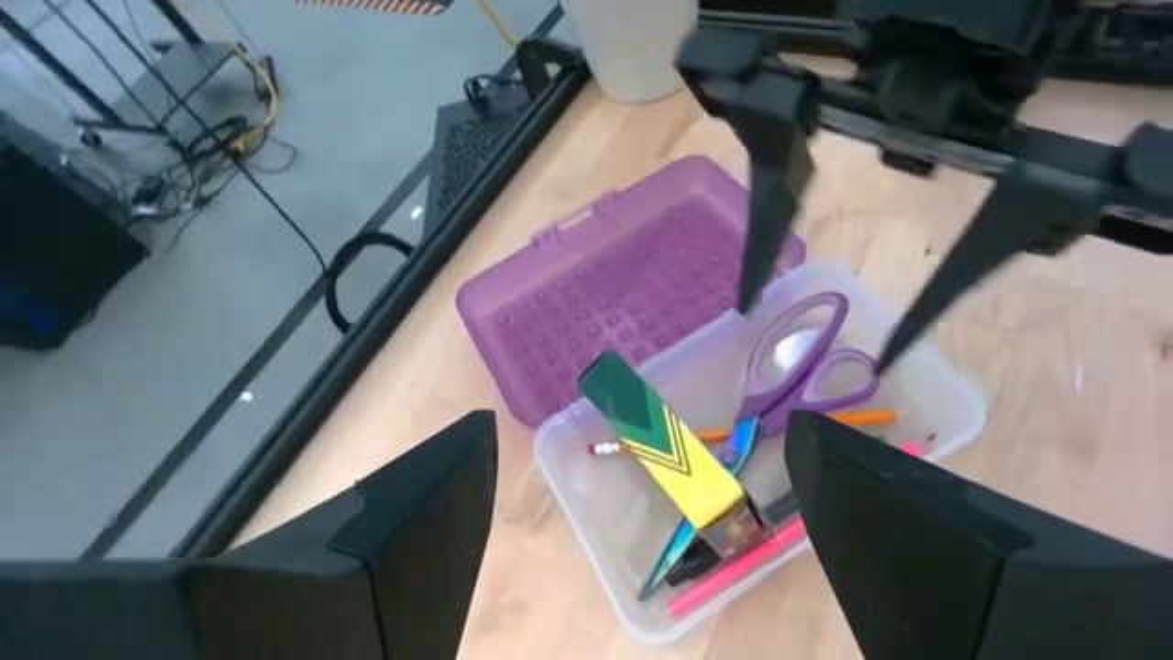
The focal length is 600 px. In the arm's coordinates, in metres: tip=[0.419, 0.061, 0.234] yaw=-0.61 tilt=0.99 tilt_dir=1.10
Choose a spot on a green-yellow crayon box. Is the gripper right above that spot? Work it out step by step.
Green-yellow crayon box: pixel (664, 457)
Going straight down, the gripper lands at: (710, 643)
Offset right in the picture ~ -0.009 m
Offset up in the picture ~ 0.064 m
Picture right, in the arm's axes = (cos(yaw), sin(yaw)) = (cos(-0.61), sin(-0.61)) = (0.820, -0.573)
Picture up, in the arm's axes = (-sin(yaw), cos(yaw)) = (0.573, 0.820)
Move = offset right * picture right + offset up * picture up = -0.009 * (0.820, -0.573) + 0.064 * (0.573, 0.820) = (0.029, 0.058) m
New position = tip + move = (0.419, 0.061) + (0.029, 0.058) = (0.448, 0.119) m
Length of the move = sqrt(0.029**2 + 0.058**2) = 0.065 m
Lined up (within 0.02 m)? 0.065 >= 0.02, so no
